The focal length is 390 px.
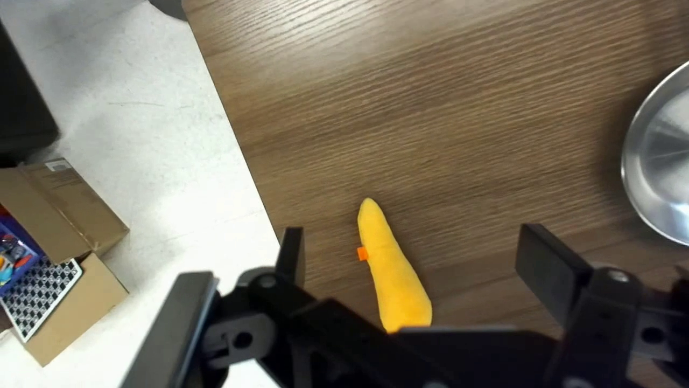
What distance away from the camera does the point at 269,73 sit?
30.9cm

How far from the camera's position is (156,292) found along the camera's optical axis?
1225 millimetres

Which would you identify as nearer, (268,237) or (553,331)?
(553,331)

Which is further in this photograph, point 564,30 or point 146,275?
point 146,275

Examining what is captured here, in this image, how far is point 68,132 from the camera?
1.11 meters

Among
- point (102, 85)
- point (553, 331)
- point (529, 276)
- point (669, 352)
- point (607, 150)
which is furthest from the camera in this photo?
point (102, 85)

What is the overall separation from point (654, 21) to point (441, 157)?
16.6 centimetres

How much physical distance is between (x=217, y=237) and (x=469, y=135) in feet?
3.19

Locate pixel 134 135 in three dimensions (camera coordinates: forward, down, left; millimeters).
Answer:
(1089, -164, 581)

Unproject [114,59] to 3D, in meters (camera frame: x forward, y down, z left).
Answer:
(1.038, -0.356, 0.606)

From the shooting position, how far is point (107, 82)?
1.06 meters

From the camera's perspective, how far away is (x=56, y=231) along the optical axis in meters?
0.97

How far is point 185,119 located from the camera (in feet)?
3.46

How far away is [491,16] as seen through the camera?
279 millimetres

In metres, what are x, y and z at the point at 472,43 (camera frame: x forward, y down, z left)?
(0.285, -0.109, -0.092)

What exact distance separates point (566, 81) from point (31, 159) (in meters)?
1.35

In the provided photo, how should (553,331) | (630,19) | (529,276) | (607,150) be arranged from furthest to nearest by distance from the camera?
(553,331), (607,150), (630,19), (529,276)

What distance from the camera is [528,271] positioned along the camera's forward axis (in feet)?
0.50

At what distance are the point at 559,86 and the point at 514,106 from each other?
3.3 centimetres

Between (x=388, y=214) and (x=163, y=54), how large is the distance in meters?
0.93

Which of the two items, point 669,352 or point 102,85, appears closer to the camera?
point 669,352

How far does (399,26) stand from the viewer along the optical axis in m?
0.29
